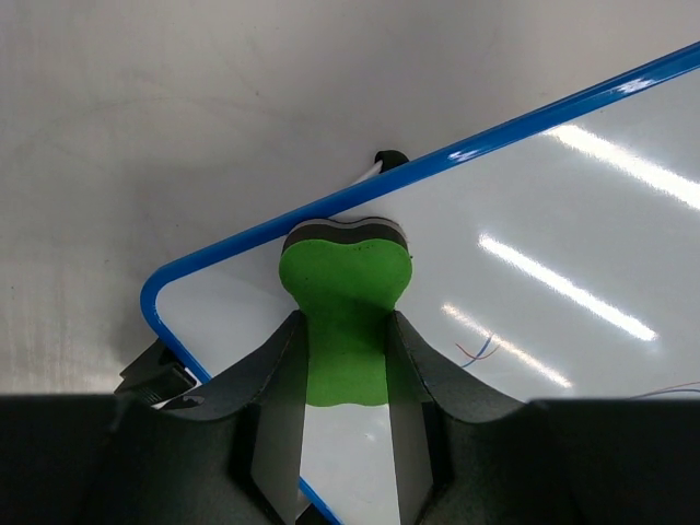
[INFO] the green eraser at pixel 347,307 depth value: 13 cm
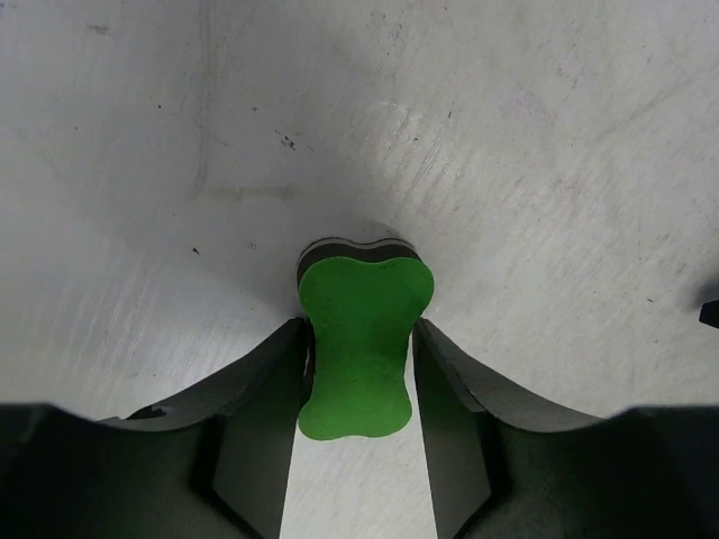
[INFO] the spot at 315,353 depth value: 14 cm
